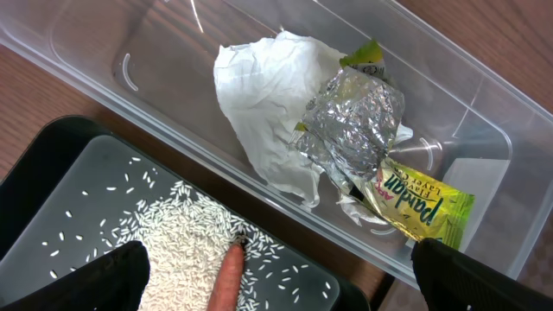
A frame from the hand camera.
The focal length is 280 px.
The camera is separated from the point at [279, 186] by 221 mm.
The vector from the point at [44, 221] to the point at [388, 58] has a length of 287 mm.
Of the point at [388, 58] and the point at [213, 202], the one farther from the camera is the point at [213, 202].
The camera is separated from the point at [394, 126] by 169 mm.
